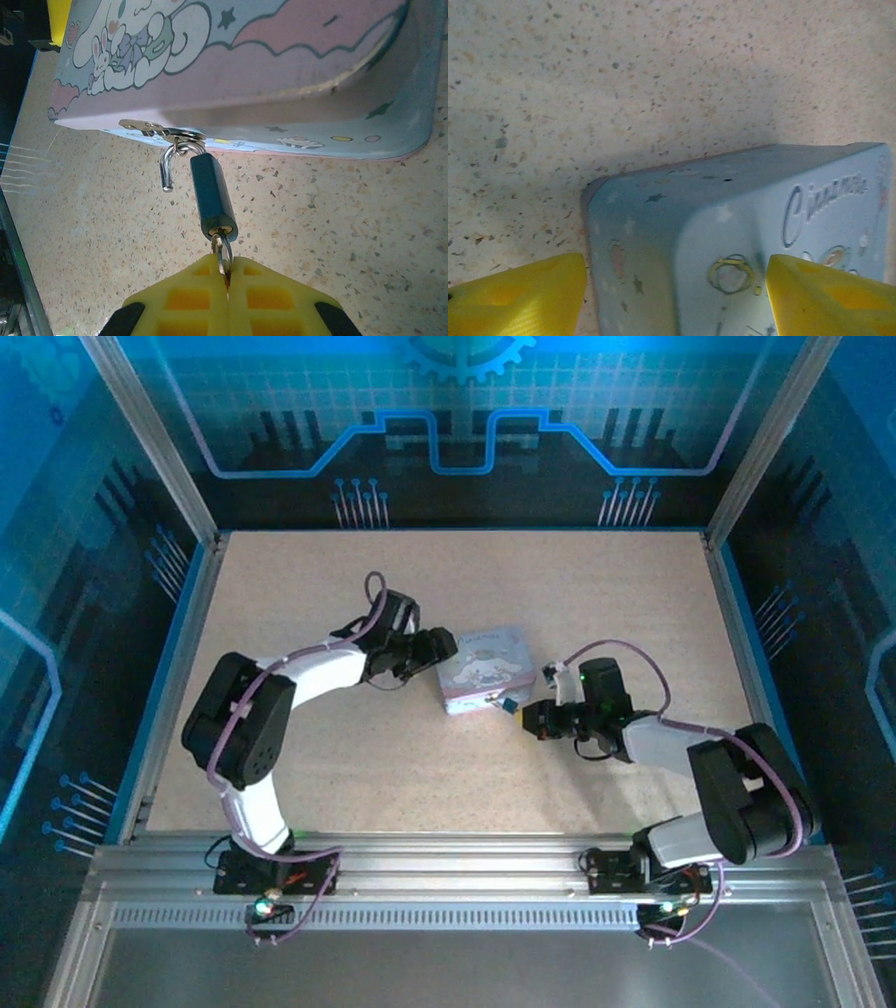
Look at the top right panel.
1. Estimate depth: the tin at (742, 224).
about 3.3 in
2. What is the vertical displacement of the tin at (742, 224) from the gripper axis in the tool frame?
up by 0.7 in
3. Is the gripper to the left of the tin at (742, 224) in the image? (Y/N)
Y
